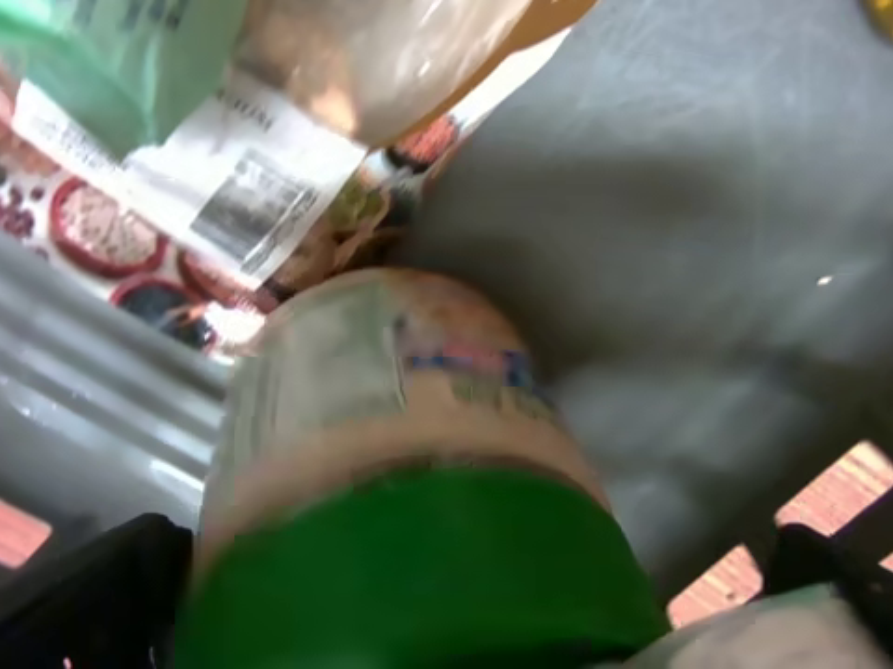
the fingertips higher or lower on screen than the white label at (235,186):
lower
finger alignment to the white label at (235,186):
4.1cm left; 4.9cm up
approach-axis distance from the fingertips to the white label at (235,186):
3.6cm
